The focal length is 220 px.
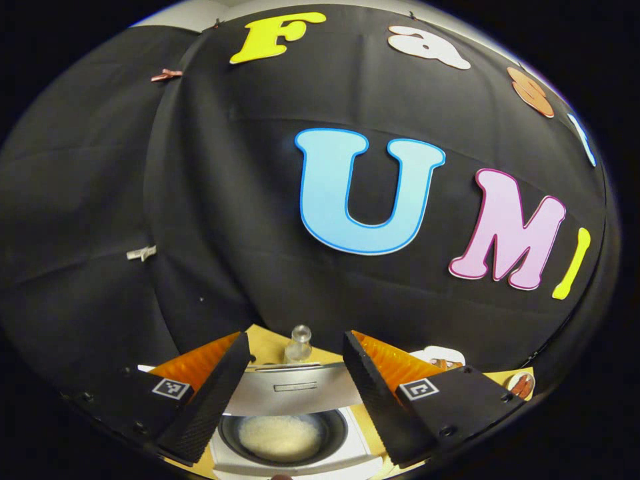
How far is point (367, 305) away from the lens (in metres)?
0.505

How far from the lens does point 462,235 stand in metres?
0.411

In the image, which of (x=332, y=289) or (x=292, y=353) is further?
(x=332, y=289)

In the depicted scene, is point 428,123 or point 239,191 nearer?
point 428,123

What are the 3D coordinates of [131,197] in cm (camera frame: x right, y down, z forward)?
(-54.7, -15.0, 43.2)

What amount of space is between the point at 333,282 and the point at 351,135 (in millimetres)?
385

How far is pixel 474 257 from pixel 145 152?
0.947m

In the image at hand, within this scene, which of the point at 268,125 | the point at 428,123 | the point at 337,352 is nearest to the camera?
the point at 428,123

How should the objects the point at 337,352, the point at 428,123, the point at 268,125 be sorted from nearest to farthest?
1. the point at 428,123
2. the point at 268,125
3. the point at 337,352

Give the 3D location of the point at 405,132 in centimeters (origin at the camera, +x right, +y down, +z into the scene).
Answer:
(19.0, -25.9, 37.5)

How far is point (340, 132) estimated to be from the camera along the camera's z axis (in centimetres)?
40.5

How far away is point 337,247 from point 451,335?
1.435ft

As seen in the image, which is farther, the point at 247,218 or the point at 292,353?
the point at 247,218

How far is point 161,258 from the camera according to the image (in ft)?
1.804

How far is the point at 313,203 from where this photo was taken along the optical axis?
1.522 feet

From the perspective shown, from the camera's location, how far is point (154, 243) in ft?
1.743

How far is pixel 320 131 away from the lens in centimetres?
41.2

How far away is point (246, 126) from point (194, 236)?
0.378m

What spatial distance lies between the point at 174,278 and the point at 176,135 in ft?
1.715

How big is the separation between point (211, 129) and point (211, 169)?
13.0 cm

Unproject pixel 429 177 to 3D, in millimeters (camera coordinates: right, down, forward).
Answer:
(237, -150, 395)

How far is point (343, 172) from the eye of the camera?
0.434 metres

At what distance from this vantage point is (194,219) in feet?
1.725
